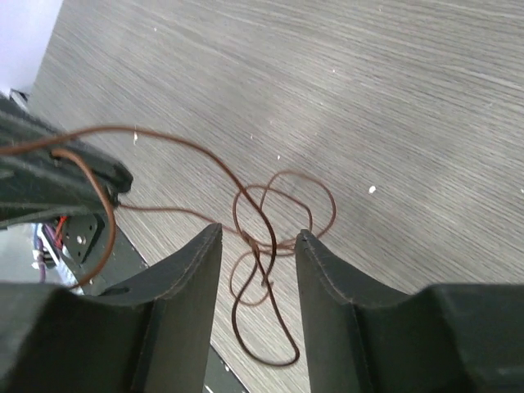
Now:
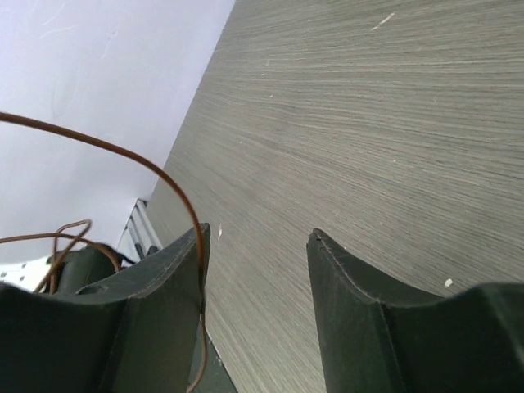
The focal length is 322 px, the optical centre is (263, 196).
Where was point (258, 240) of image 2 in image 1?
[183, 146]
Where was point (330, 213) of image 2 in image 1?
[264, 121]
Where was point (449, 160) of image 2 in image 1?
[385, 76]
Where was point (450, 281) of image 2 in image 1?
[374, 188]
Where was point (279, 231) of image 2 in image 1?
[207, 137]
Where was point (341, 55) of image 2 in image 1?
out of view
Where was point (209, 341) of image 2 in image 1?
[132, 248]
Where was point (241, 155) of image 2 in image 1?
[156, 47]
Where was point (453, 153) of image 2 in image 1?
[390, 69]
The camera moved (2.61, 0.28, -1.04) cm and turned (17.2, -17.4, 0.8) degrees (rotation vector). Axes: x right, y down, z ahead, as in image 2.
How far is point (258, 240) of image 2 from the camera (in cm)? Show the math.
In image 1: (183, 146)
Lens distortion: small
Without the rotation = (183, 146) rotated by (-17.2, 17.4, -0.8) degrees = (283, 245)
Shift in x = 283 - 258 = 25 px
Pixels from centre = 283 - 263 = 20 px
Depth = (focal length · move right - pixels from centre · move ahead) / shift = (322 · 2.61 - 20 · (-1.04)) / 25 = (840.42 - (-20.8)) / 25 = 861.22 / 25 = 34.4 cm
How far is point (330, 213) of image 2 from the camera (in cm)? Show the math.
In image 1: (264, 121)
Lens distortion: small
Without the rotation = (264, 121) rotated by (-17.2, 17.4, -0.8) degrees = (364, 218)
Shift in x = 364 - 330 = 34 px
Pixels from centre = 364 - 263 = 101 px
Depth = (focal length · move right - pixels from centre · move ahead) / shift = (322 · 2.61 - 101 · (-1.04)) / 34 = (840.42 - (-105.04)) / 34 = 945.46 / 34 = 27.8 cm
